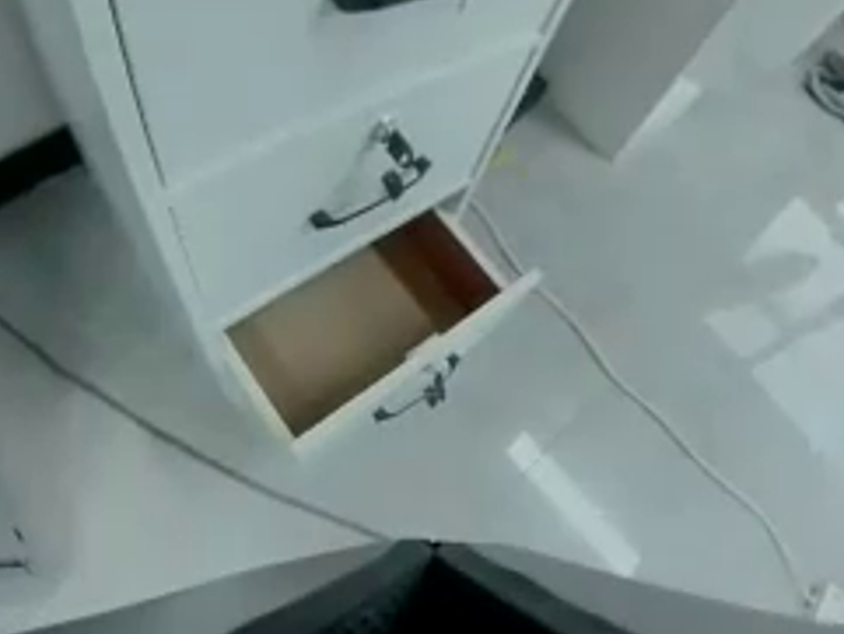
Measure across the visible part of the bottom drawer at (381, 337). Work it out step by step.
Real size ≈ 30.5 cm
Endpoints: (261, 408), (491, 273)
Size in the image = √((491 - 261)² + (408 - 273)²) = 267 px
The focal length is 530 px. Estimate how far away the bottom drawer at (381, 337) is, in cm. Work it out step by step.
Distance from the camera = focal length · real size / size in the image = 530 · 30.5 / 267 = 60.5 cm
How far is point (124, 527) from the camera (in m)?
0.566
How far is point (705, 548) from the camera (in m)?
0.716
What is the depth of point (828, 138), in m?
1.321
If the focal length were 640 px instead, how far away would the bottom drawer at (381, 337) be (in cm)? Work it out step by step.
Distance from the camera = focal length · real size / size in the image = 640 · 30.5 / 267 = 73.1 cm
